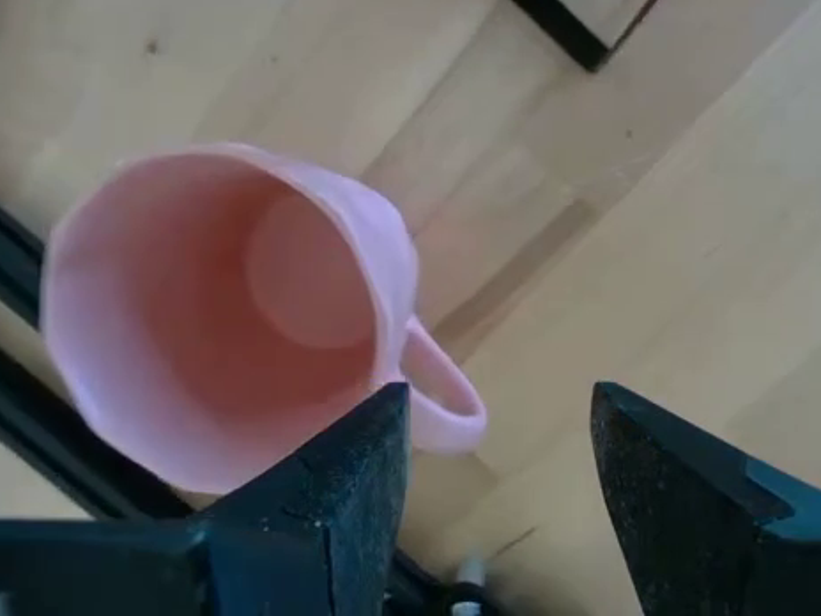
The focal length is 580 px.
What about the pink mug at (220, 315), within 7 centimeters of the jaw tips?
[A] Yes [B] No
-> B
